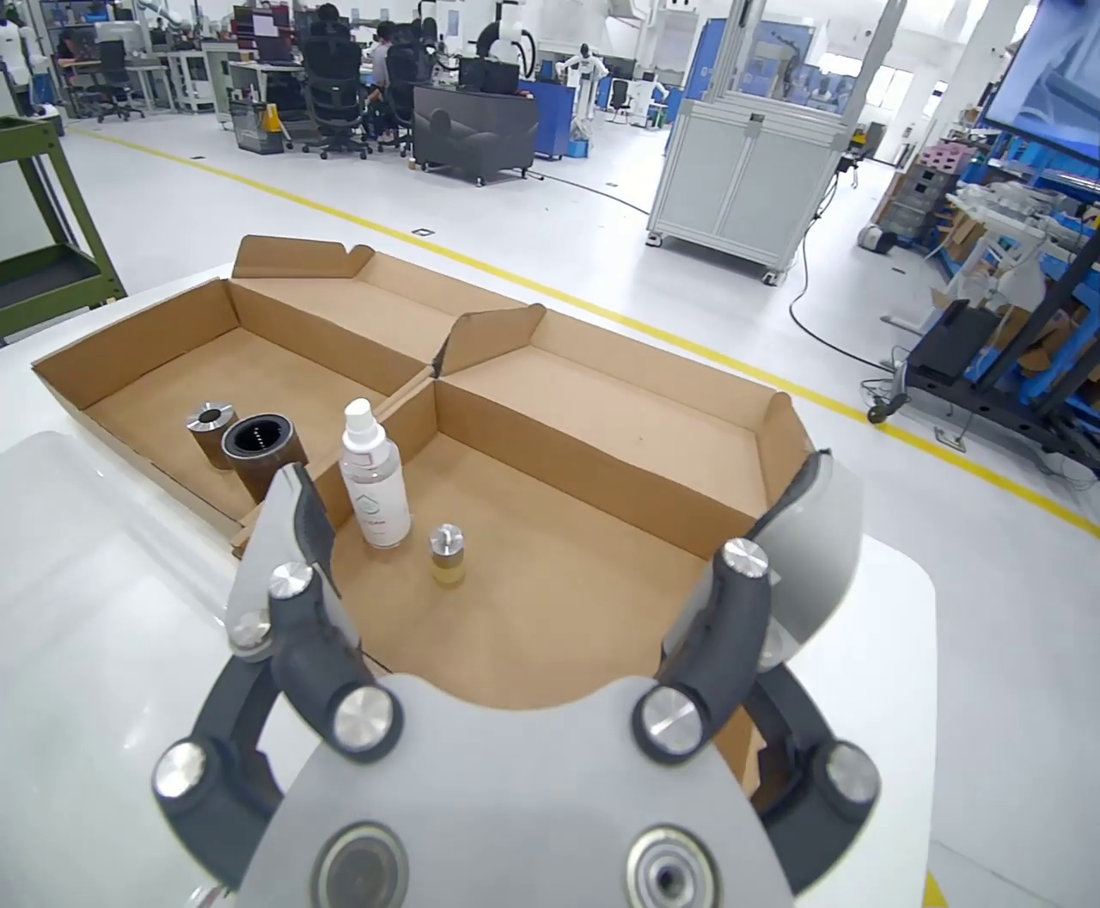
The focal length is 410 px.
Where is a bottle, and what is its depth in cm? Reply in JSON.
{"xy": [373, 483], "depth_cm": 27.8}
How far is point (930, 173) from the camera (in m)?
2.980
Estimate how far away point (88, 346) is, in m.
0.385
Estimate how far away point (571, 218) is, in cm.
281.8
